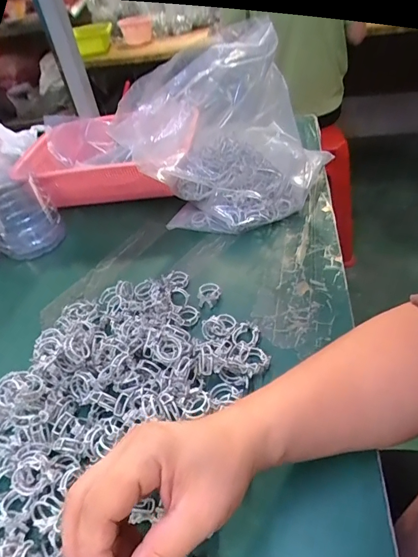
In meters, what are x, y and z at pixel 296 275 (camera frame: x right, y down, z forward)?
(0.102, -0.003, 0.454)

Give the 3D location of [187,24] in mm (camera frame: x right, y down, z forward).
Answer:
(-76, -892, 1360)

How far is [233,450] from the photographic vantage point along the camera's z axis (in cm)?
22.2

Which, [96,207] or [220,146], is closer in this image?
[220,146]

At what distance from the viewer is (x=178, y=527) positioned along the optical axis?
19.9 centimetres

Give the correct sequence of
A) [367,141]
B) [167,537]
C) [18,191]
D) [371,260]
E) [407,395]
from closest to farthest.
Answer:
[167,537] < [407,395] < [18,191] < [371,260] < [367,141]

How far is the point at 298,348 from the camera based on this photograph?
0.384 meters

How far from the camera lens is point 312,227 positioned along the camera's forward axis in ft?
1.680

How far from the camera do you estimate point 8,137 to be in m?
0.679

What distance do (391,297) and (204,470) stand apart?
1.339 m

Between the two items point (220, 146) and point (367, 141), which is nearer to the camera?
point (220, 146)

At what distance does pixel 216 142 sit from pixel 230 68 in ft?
0.320

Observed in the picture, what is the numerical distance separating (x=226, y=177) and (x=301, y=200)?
115mm

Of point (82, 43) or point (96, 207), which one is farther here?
point (82, 43)

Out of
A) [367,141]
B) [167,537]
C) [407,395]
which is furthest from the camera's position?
[367,141]

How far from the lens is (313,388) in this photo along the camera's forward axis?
27.4 centimetres

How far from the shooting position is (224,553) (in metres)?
0.265

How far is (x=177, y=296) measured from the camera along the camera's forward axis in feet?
1.475

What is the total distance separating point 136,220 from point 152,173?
13.7cm

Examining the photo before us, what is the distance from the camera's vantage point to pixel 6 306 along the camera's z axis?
0.519 m

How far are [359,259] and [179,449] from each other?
4.210 feet

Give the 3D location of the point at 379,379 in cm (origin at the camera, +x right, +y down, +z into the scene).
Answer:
(12.1, 7.2, 27.6)

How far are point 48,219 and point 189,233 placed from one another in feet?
0.706
